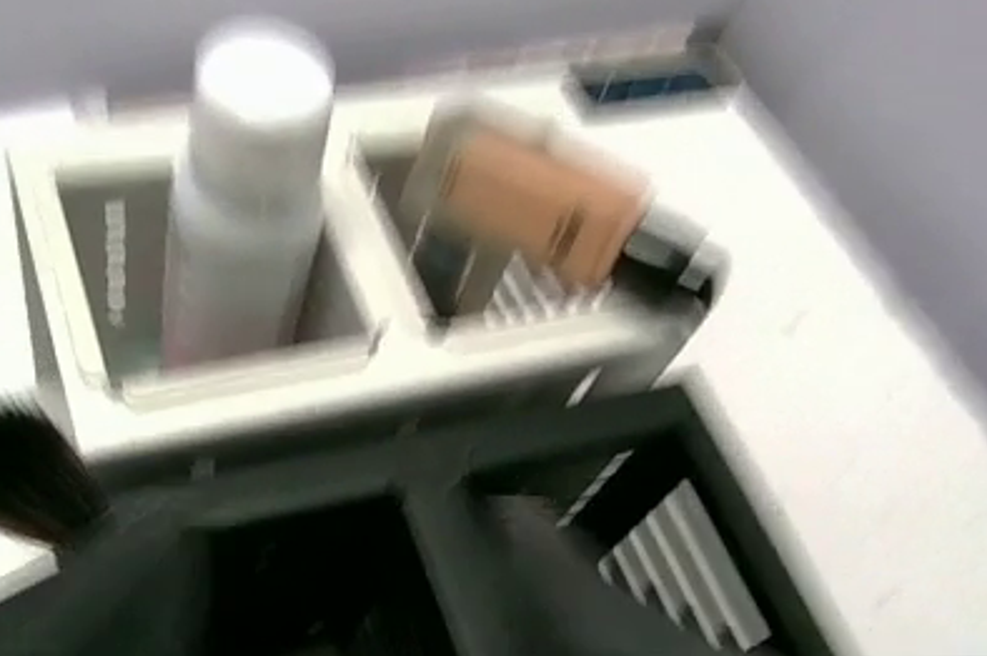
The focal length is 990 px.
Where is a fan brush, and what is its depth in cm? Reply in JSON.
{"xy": [13, 471], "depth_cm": 19.3}
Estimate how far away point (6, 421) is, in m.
0.195
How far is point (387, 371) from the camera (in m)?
0.273
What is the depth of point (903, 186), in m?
0.563
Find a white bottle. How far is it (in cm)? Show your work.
Pixel: (249, 176)
Edge pixels: (174, 190), (319, 202)
Span in pixels = √((319 - 174)² + (202 - 190)²) = 145 px
Actual span ≈ 4.0 cm
Depth = focal length × actual span / span in pixels = 990 × 4.0 / 145 = 27.3 cm
